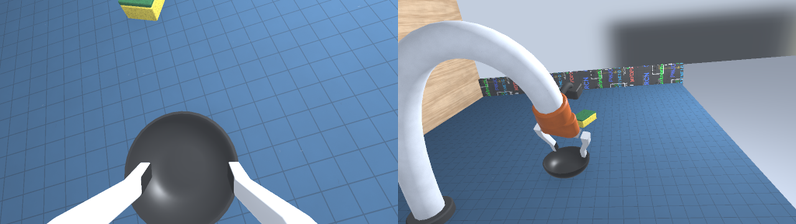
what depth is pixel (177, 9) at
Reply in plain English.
27.9 centimeters from the camera.
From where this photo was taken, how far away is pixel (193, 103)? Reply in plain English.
22.6 centimeters from the camera.
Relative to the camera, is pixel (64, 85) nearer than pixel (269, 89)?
No.
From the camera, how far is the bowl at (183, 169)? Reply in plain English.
Roughly 19.8 centimeters.
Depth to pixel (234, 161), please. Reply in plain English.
Maybe 16.8 centimeters.
